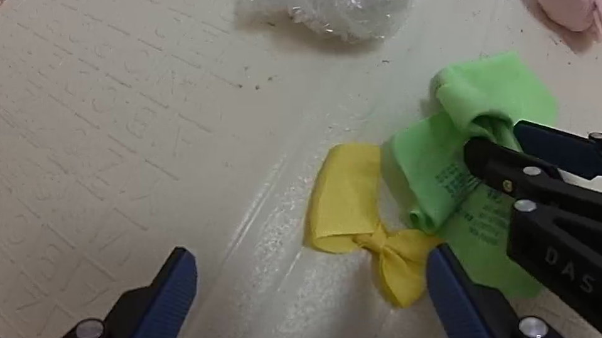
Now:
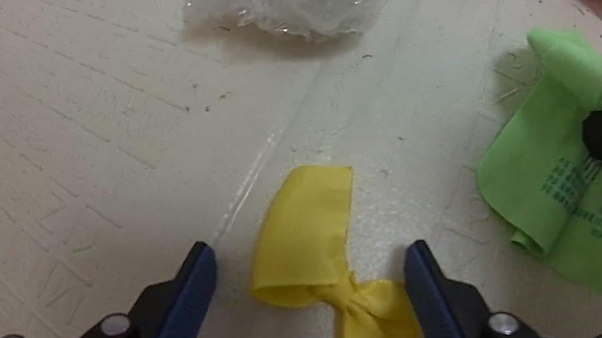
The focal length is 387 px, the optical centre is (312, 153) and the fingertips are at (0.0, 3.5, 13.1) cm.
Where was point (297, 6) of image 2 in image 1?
[343, 13]
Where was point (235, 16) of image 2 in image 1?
[292, 14]
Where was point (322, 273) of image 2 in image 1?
[360, 225]
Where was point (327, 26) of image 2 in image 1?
[364, 31]
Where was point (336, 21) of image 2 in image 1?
[371, 28]
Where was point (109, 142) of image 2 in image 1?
[168, 109]
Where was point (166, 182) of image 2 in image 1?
[221, 145]
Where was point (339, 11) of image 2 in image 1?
[375, 21]
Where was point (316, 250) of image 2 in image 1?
[354, 208]
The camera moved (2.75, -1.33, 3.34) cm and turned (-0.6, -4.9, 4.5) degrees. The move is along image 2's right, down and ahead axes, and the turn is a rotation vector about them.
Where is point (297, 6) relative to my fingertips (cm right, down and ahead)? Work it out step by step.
Same point in image 1: (343, 13)
Lens distortion: small
Without the rotation = (343, 13) rotated by (0.6, 4.9, -4.5) degrees = (365, 4)
Shift in x = 365 − 297 = 68 px
Pixels from centre = 365 − 312 = 53 px
Depth = (focal length × move right − pixels from centre × move ahead) / shift = (387 × 2.75 − 53 × 3.34) / 68 = (1064.25 − 177.02) / 68 = 887.23 / 68 = 13.0 cm
Right of the camera ≈ -0.5 cm
Down from the camera ≈ -5.2 cm
Offset = (right, down, depth) − fingertips = (-0.5, -5.2, 13.0) − (0.0, 3.5, 13.1) = (-0.5, -8.7, -0.1) cm
If I closed now, would that point be between the fingertips? no
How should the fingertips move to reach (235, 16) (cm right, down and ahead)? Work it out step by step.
Same point in image 1: (292, 14)
Lens distortion: small
Without the rotation = (292, 14) rotated by (0.6, 4.9, -4.5) degrees = (314, 10)
Shift in x = 314 − 235 = 79 px
Pixels from centre = 314 − 312 = 2 px
Depth = (focal length × move right − pixels from centre × move ahead) / shift = (387 × 2.75 − 2 × 3.34) / 79 = (1064.25 − 6.68) / 79 = 1057.57 / 79 = 13.4 cm
Right of the camera ≈ -2.8 cm
Down from the camera ≈ -5.0 cm
Offset = (right, down, depth) − fingertips = (-2.8, -5.0, 13.4) − (0.0, 3.5, 13.1) = (-2.8, -8.5, 0.3) cm
If I closed now, would that point be between the fingertips? no
